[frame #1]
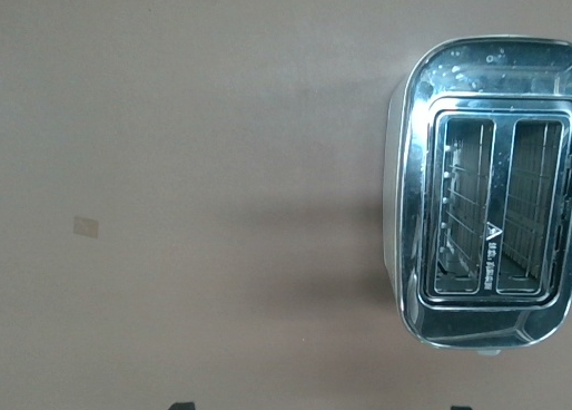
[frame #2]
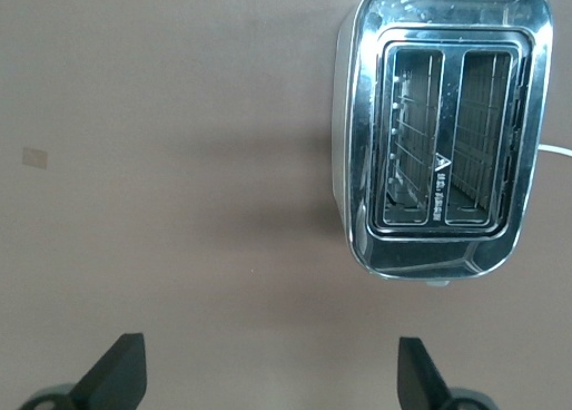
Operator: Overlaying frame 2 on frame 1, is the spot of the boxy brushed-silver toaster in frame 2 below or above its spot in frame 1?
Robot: above
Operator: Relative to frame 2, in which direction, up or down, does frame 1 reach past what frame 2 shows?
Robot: up
